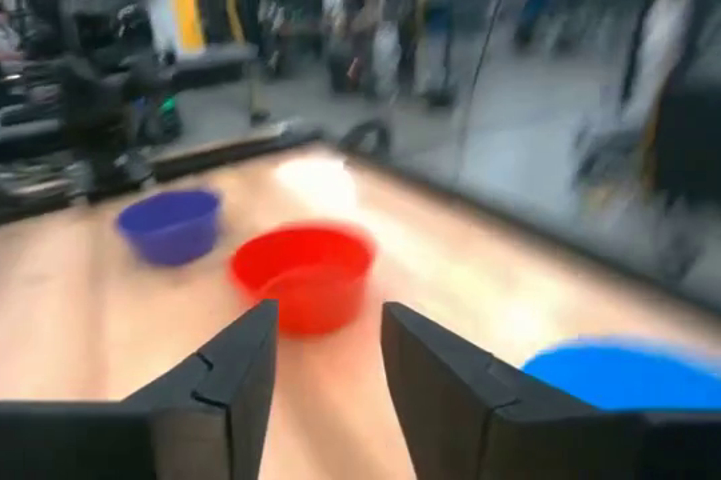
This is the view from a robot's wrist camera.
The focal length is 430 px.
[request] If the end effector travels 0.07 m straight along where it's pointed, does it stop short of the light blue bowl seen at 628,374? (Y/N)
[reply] Y.
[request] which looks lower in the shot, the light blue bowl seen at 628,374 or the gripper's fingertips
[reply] In the shot, the light blue bowl seen at 628,374 appears lower than the gripper's fingertips.
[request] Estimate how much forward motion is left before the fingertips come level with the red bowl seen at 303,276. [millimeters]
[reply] Looks like 269 mm.
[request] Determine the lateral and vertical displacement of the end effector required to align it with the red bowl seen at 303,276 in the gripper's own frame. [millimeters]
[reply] To line the gripper up with the red bowl seen at 303,276 in its own frame, it should move 6 mm left and 116 mm down.
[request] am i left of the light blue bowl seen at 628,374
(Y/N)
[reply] Y.
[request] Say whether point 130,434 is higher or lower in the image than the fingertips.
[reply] Point 130,434 is lower in the image.
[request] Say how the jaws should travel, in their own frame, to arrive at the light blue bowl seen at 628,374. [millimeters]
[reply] Shift 167 mm right, 92 mm down and 95 mm forward.
